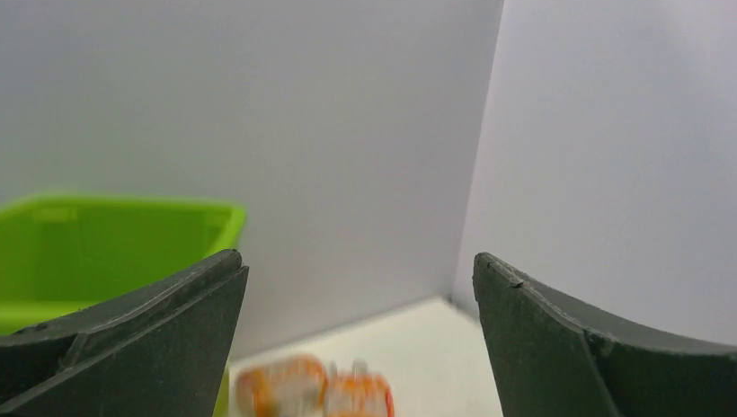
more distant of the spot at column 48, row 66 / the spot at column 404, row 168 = spot at column 404, row 168
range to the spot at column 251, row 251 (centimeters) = 72.2
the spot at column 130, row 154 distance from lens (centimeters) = 57.6
